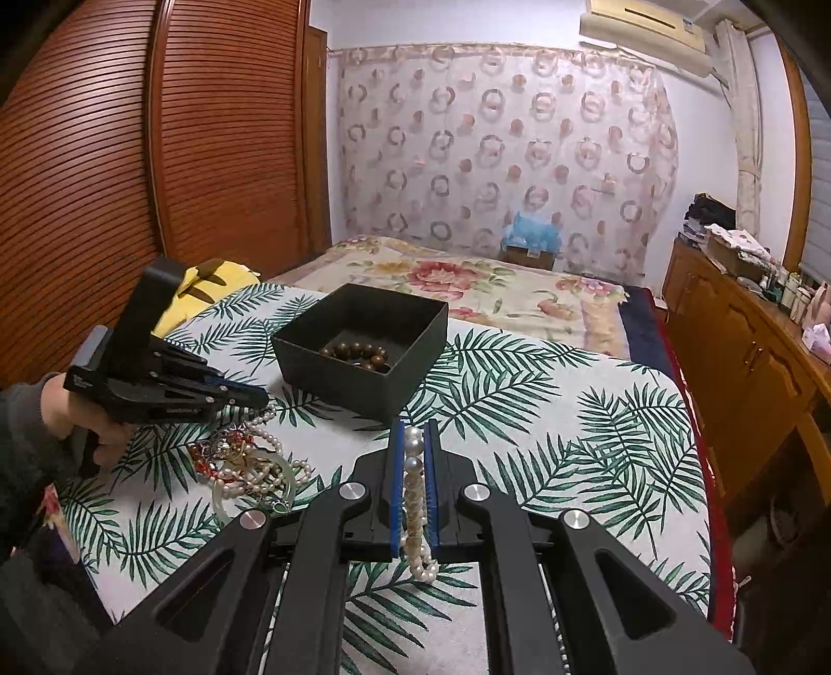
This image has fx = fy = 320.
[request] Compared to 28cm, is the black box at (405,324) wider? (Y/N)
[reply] N.
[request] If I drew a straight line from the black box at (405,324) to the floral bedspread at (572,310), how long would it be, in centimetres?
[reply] It's about 90.8cm.
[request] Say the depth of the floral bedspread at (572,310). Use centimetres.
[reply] It's roughly 104.1cm from the lens.
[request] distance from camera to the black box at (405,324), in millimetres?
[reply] Approximately 350mm.
